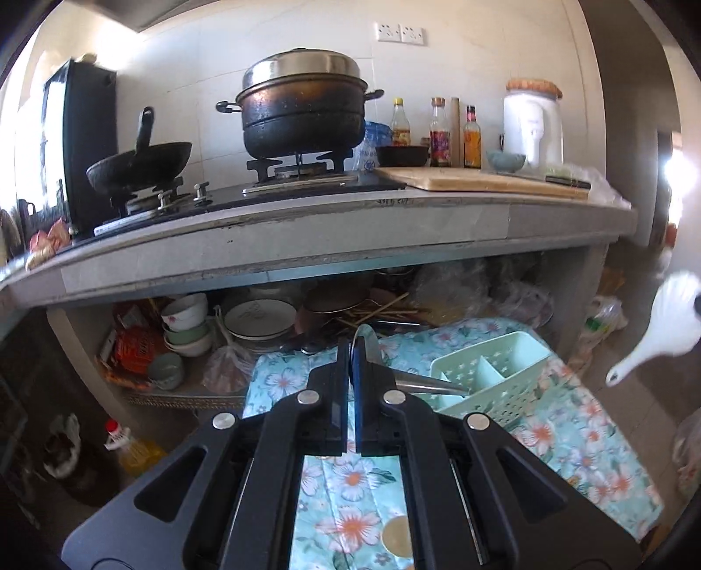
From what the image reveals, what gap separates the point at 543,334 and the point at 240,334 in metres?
0.87

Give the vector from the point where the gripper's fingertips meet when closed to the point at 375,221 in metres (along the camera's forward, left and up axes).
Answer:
(0.210, -0.030, 0.109)

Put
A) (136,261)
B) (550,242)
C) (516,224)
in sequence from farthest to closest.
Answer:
(550,242)
(516,224)
(136,261)

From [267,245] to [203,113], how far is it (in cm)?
73.9

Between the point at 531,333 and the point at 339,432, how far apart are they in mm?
591

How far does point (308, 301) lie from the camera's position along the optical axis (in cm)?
70.0

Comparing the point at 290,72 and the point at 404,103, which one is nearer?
the point at 290,72

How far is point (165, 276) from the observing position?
1.065 feet

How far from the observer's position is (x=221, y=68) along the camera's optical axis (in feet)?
2.04

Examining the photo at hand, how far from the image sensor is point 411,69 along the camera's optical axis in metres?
0.71

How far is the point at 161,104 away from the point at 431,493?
112.8 centimetres

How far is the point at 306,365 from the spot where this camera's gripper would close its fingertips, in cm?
36.6

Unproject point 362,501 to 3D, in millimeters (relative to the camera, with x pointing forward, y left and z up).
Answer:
(239, -12, -265)

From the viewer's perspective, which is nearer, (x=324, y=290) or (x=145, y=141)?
(x=145, y=141)

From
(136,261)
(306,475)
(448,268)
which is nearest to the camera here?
(306,475)

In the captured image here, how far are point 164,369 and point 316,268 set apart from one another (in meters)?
0.54

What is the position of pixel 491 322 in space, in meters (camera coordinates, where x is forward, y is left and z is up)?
(0.538, -0.311, -0.096)

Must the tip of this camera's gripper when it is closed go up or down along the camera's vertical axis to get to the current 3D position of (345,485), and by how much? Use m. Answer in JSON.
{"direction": "down", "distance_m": 0.220}

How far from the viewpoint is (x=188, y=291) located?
38.6 cm

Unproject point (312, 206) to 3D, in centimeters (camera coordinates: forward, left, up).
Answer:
(32.2, 4.9, 8.9)

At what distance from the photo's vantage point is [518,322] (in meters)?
0.54

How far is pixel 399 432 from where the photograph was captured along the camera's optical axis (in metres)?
0.07

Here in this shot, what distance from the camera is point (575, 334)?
640 millimetres

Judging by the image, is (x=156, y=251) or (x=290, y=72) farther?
(x=290, y=72)

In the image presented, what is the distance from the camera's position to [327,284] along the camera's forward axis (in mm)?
742

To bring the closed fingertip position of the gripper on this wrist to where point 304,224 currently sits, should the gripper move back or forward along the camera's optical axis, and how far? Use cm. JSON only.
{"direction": "forward", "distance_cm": 19.8}

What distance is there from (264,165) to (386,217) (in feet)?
1.20
